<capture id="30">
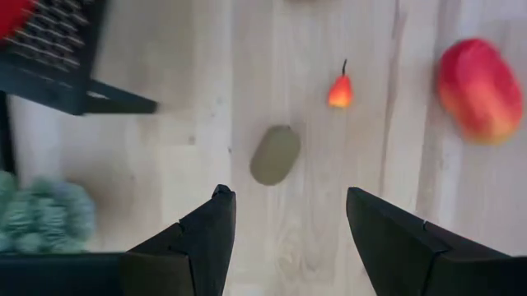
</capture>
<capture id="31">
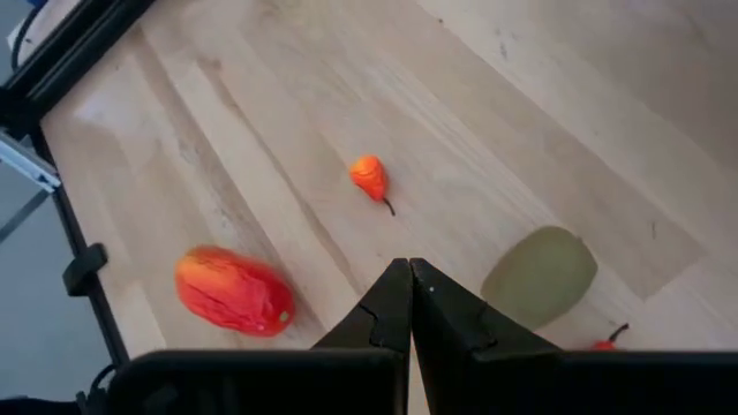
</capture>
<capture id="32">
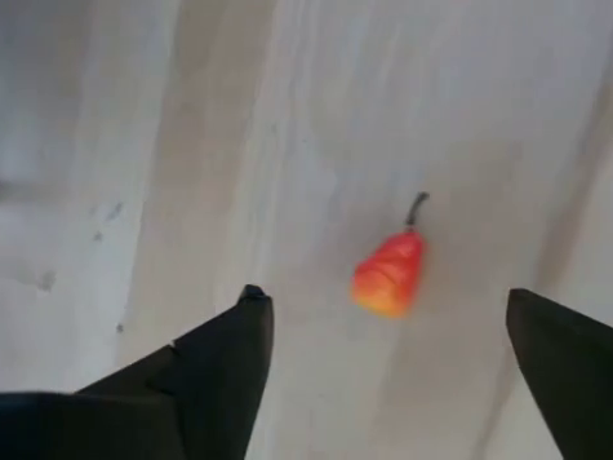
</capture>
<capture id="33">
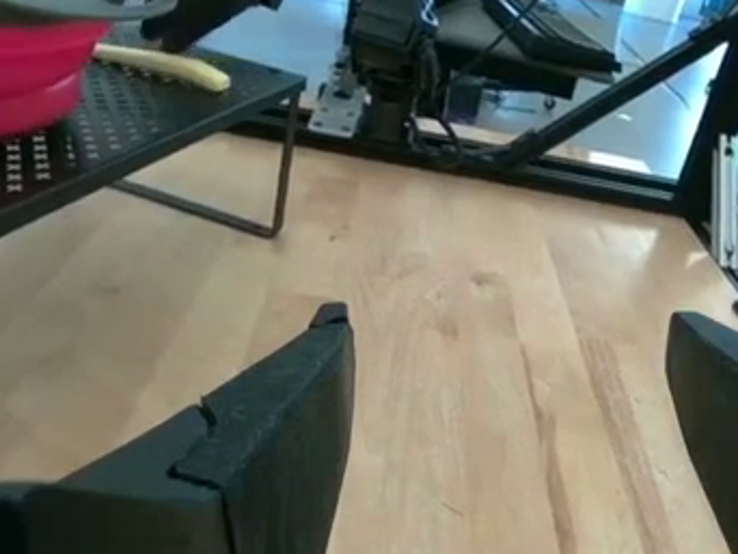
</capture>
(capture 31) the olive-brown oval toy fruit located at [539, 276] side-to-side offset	right: 90 mm
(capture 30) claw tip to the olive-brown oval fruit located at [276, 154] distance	185 mm
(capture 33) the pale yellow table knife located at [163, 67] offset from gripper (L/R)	left: 195 mm
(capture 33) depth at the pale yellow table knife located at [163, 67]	454 mm
